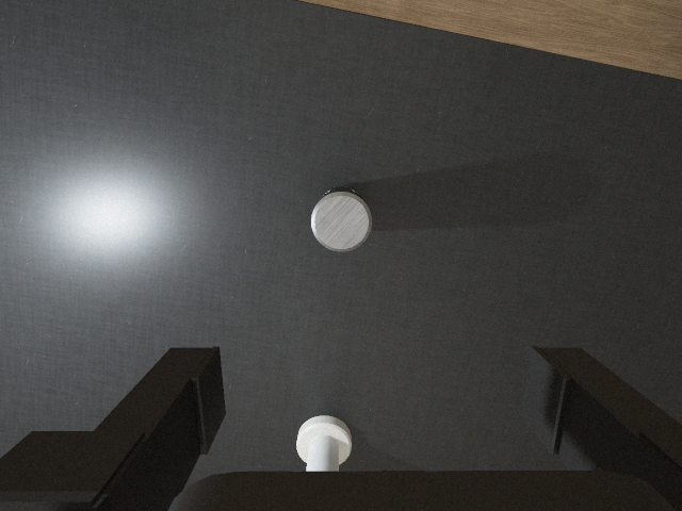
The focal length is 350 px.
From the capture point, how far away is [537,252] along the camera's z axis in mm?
509

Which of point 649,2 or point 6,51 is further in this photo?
point 649,2

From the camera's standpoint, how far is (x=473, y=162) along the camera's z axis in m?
0.478

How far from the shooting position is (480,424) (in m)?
0.582

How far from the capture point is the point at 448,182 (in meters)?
0.485

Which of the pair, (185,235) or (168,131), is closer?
(168,131)

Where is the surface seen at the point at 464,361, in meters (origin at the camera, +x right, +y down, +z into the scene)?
(0.194, 0.167, 0.553)

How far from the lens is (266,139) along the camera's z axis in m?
0.471

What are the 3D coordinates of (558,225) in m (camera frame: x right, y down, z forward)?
(0.310, -0.043, 0.499)

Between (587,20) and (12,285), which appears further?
(587,20)

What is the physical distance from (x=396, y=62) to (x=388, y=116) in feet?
0.215

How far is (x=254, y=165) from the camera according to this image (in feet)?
1.573

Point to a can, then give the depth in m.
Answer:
[341,219], 0.375 m

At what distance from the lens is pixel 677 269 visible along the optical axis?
20.27 inches

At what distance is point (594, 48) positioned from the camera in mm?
1265

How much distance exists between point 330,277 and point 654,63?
1.565 metres

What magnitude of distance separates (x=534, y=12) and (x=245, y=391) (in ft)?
4.988

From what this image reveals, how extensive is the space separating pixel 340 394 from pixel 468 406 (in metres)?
0.210
